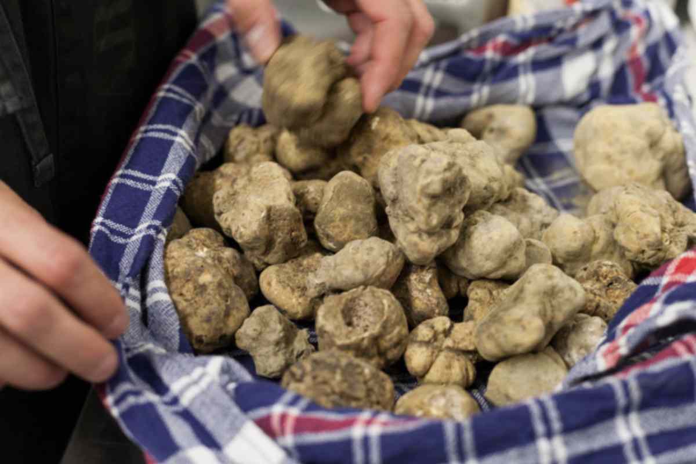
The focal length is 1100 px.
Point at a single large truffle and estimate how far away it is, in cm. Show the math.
Location: (209, 287)
Edge pixels: (196, 229), (220, 347)
Size in the image = √((220 − 196)² + (347 − 229)²) = 120 px
Real size ≈ 4.5 cm
Distance = focal length × real size ÷ size in the image = 1100 × 4.5 ÷ 120 = 41.2 cm
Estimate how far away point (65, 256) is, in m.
0.339
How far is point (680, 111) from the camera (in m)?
0.509
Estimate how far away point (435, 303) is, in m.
0.411
